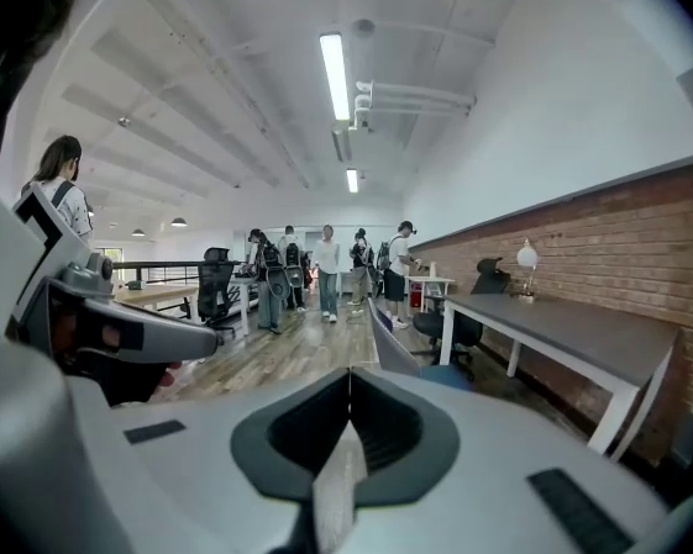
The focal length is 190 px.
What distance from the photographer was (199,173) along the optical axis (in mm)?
3749

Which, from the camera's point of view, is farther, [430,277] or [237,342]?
[430,277]

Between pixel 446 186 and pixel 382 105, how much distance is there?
4.683ft

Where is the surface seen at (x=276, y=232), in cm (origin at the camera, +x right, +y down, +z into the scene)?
(-202.3, -127.3, 509.4)

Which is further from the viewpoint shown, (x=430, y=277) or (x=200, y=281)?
(x=430, y=277)

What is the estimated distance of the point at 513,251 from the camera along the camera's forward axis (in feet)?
4.358

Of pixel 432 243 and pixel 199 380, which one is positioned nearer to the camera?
pixel 199 380

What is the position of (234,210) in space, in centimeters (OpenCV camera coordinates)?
(-340.8, -200.9, 498.5)

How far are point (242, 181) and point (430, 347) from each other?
19.948ft

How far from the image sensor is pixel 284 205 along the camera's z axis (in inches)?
199.54

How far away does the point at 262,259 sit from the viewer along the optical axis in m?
2.335

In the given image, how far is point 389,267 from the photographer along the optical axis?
261.2cm

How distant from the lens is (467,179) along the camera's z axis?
1787mm

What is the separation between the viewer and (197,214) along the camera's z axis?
4.943 m

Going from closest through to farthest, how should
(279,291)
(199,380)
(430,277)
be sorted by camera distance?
(199,380)
(279,291)
(430,277)

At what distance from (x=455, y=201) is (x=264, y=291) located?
283.6cm

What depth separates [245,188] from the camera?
496.1cm

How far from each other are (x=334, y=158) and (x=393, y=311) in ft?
11.199

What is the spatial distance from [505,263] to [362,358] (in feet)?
5.547

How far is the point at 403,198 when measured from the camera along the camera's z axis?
5.047 m

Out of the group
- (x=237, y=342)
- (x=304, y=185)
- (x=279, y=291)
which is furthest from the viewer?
(x=304, y=185)

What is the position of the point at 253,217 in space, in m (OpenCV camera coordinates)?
(-2.737, -1.743, 5.047)

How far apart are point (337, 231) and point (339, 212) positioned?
0.537 metres
